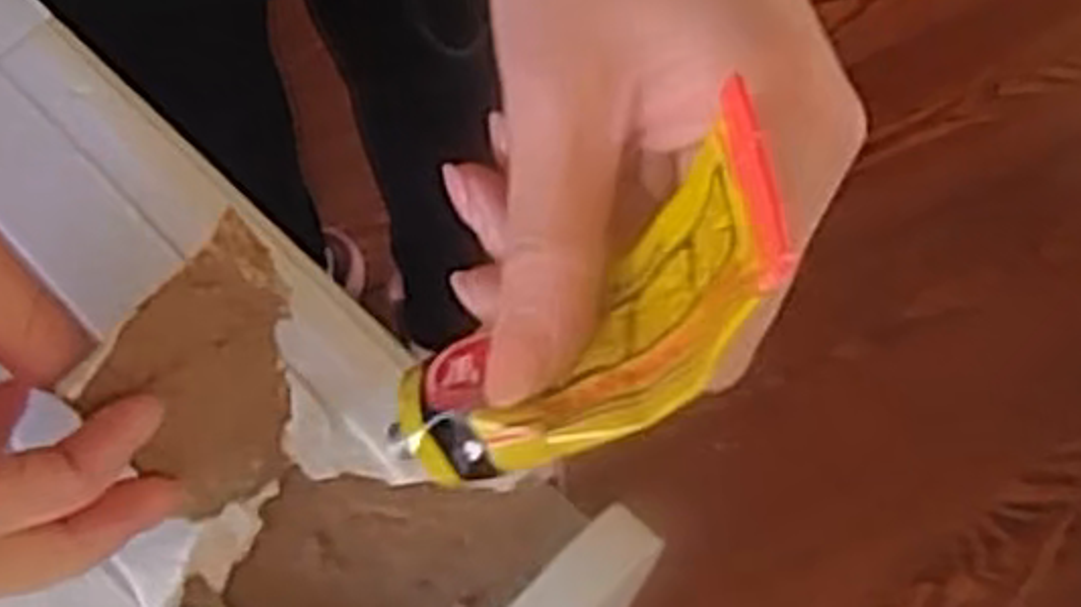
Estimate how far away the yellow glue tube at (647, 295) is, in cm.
24.7
